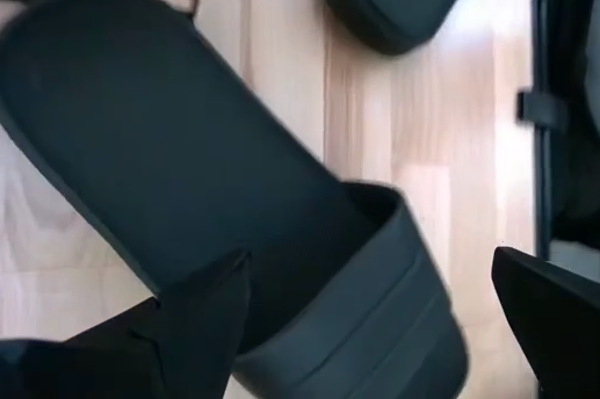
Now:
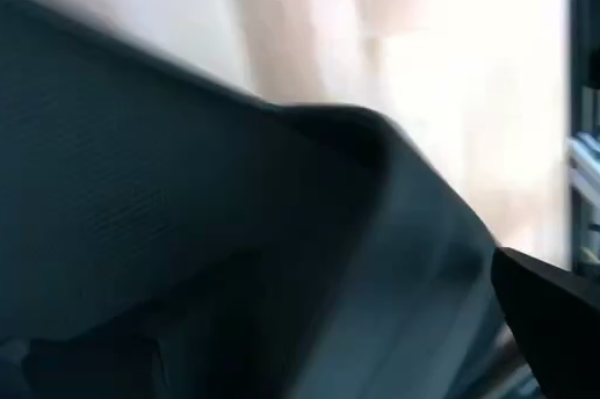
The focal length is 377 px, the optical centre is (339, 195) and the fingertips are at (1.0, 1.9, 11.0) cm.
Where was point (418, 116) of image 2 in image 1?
[423, 214]
